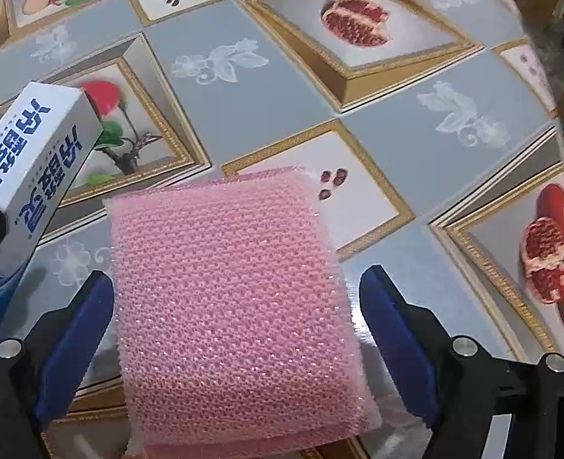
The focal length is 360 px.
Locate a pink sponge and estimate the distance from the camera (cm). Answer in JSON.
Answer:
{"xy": [231, 315], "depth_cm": 11.4}

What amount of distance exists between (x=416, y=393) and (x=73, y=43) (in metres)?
0.297

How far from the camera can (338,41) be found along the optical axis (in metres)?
0.212

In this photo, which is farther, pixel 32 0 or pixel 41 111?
pixel 32 0

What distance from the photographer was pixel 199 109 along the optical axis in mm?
187

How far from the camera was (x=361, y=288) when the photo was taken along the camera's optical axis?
0.400 ft

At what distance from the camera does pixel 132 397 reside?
0.102 meters

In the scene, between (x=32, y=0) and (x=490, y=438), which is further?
(x=32, y=0)

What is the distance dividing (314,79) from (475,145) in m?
0.101

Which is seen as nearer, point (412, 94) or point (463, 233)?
point (463, 233)

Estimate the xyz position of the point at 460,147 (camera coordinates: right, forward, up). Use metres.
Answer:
(0.098, 0.176, 0.041)

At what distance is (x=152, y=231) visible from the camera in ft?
0.410

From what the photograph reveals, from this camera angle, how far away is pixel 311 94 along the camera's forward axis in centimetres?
19.2

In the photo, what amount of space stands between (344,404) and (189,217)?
0.281 ft

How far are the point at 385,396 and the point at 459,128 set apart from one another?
0.471 feet

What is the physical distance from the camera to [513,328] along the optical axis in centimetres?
13.6

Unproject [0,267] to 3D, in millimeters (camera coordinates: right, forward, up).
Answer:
(-126, 128, -22)

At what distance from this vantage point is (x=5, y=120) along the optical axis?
0.467 feet
